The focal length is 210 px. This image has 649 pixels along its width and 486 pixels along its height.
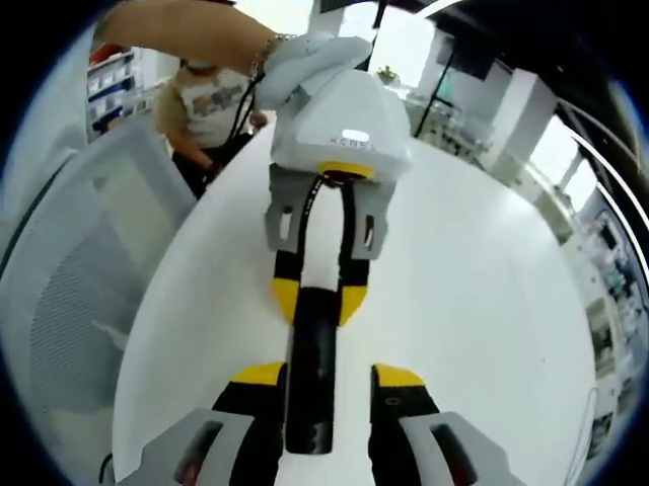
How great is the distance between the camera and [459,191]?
16.82 inches

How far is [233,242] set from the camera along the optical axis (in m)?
0.233

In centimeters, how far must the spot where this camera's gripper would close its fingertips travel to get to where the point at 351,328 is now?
7.5

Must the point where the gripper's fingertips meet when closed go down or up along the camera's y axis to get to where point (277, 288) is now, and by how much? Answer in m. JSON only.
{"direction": "up", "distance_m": 0.033}

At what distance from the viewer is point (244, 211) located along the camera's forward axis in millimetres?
264

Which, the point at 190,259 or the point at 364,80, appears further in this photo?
the point at 190,259

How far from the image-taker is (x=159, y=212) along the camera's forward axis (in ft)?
0.760

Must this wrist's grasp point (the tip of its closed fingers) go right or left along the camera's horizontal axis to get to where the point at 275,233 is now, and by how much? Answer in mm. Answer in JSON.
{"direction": "left", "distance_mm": 49}

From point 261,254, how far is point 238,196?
0.110m

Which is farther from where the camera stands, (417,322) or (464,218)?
(464,218)

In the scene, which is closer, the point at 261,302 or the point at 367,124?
the point at 367,124

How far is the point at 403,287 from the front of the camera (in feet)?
0.784

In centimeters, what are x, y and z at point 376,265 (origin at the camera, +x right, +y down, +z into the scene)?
(6.0, 0.7, 25.0)

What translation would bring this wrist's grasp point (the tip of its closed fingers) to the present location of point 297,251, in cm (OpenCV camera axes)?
(-3.3, -6.2, 3.4)

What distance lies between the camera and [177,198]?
247 mm

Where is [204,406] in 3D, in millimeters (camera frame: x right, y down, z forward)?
(-105, 126, 131)

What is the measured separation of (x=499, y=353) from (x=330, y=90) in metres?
0.339

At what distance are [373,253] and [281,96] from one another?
0.410 ft

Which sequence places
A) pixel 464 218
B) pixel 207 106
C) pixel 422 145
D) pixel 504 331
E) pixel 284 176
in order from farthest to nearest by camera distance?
pixel 207 106 > pixel 422 145 > pixel 464 218 > pixel 504 331 > pixel 284 176

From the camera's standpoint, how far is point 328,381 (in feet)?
0.508

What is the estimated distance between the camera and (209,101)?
0.610 meters

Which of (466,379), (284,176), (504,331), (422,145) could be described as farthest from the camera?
(422,145)

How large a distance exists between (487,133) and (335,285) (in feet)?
10.609

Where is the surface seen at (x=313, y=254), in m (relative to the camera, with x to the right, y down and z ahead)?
(-0.014, -0.006, 0.243)

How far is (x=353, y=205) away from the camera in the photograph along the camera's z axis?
0.154 metres

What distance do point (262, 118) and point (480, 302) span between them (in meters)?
1.221

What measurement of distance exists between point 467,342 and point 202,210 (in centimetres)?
38.6
